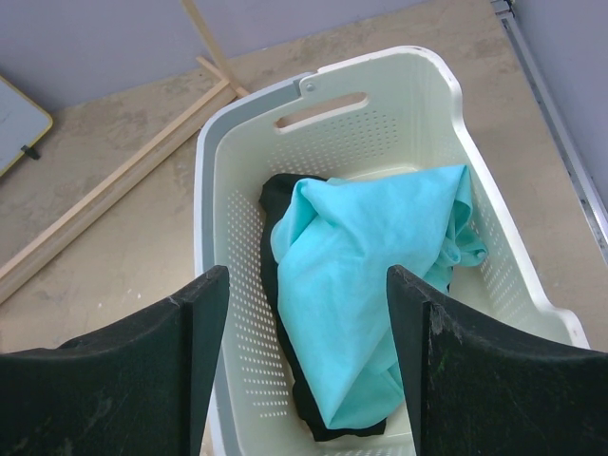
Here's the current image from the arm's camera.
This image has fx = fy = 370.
nearer item, the surface at (417, 91) vs the surface at (486, 377) = The surface at (486, 377)
nearer item, the surface at (47, 330) vs the surface at (127, 430) = The surface at (127, 430)
nearer item, the surface at (519, 35) vs the surface at (445, 234) = The surface at (445, 234)
lens-to-surface at (104, 395) distance = 6.0 cm
the surface at (417, 91) to the surface at (486, 377) dist = 39.0 cm
dist the surface at (127, 430) to the surface at (445, 234) = 31.0 cm
